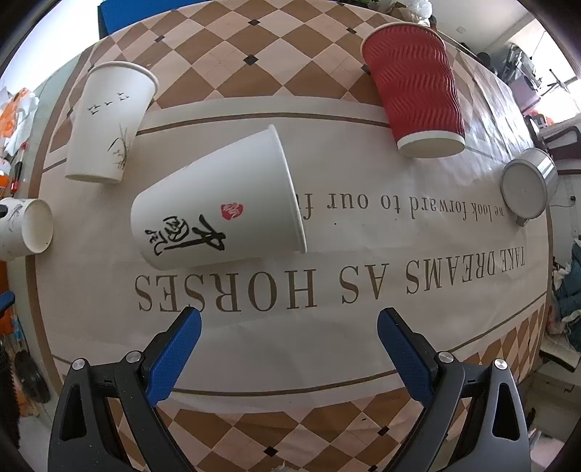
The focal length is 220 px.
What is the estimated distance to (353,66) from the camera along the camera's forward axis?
0.17 metres

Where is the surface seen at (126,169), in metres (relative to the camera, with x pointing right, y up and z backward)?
(-0.141, 0.068, -0.150)

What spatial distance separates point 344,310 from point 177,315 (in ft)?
0.43

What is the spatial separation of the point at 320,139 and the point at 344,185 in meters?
0.04

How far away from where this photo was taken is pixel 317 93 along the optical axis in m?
0.17

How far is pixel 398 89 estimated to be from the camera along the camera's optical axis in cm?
12.7

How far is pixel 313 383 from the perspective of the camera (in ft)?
0.53

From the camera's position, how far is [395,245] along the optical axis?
17.2 cm

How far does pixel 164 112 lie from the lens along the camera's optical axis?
15.4 cm

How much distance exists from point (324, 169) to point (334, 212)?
35 millimetres

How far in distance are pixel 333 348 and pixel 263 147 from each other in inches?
5.99

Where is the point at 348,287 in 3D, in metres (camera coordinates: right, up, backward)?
(0.047, -0.031, -0.167)

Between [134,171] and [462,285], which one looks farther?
[462,285]

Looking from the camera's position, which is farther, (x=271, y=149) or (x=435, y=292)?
(x=435, y=292)

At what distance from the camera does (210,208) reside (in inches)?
3.77

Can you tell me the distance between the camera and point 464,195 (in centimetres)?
18.3

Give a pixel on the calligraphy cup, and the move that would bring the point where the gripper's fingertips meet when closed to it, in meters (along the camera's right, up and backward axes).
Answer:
[218,203], offset (-0.032, 0.056, 0.034)

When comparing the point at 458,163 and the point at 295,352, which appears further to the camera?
the point at 458,163
